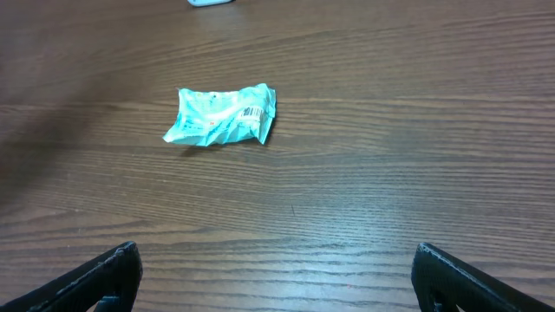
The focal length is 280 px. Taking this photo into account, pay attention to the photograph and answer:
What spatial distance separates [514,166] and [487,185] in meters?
0.031

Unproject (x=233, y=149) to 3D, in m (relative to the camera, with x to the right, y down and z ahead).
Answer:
(-0.047, -0.006, 0.319)

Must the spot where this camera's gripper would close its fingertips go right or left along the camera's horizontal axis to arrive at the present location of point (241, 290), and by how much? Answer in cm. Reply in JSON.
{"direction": "left", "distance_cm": 2.9}

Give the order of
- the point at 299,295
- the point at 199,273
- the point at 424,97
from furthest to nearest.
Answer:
the point at 424,97, the point at 199,273, the point at 299,295

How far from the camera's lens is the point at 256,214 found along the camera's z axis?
0.274 meters

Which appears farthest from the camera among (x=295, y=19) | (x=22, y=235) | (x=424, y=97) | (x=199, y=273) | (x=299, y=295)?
(x=295, y=19)

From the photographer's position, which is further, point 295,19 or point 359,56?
point 295,19

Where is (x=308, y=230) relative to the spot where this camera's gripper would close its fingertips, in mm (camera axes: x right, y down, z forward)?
(30, 34, 160)

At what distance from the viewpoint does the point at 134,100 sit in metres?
0.403

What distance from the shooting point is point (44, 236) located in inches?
12.51

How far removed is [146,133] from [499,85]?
407mm

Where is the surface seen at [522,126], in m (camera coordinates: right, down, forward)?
(0.230, -0.026, 0.259)

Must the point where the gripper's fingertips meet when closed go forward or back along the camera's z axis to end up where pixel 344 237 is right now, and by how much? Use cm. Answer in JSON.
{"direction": "forward", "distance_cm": 15.0}

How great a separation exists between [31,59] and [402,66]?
2.141 feet

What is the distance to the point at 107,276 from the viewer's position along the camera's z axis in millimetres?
77

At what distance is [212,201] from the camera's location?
0.292m

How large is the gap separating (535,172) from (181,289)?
325mm

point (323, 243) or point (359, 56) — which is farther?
point (359, 56)

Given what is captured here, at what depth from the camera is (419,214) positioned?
24.1cm

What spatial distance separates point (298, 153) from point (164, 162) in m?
0.160

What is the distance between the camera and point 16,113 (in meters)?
0.451

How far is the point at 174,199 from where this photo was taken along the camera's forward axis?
11.92 inches

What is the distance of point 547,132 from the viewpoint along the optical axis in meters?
0.251

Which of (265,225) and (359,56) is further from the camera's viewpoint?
(359,56)

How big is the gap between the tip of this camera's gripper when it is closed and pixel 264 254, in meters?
0.167

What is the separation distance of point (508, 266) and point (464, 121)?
134 mm

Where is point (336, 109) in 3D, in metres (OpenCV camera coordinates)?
(0.068, -0.050, 0.315)
